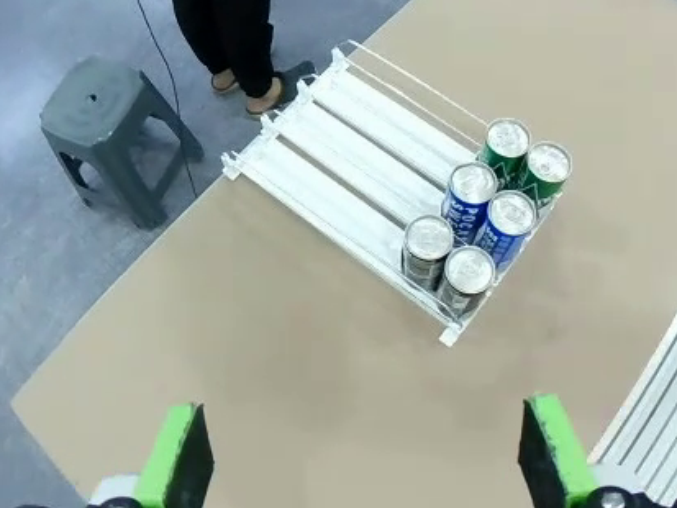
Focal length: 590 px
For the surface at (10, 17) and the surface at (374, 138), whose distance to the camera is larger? The surface at (10, 17).
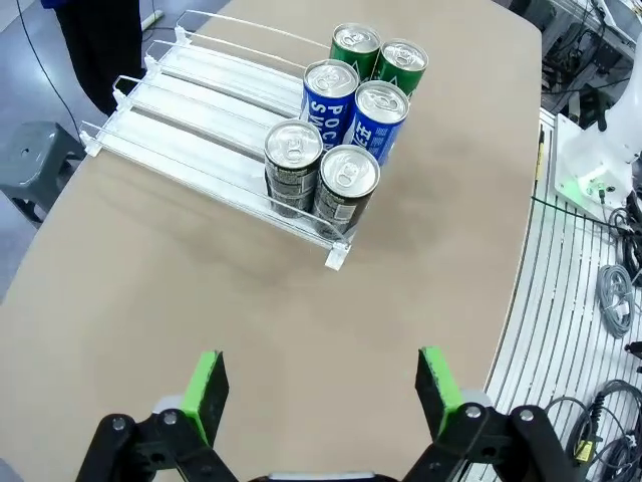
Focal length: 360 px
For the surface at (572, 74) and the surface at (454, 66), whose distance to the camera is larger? The surface at (572, 74).
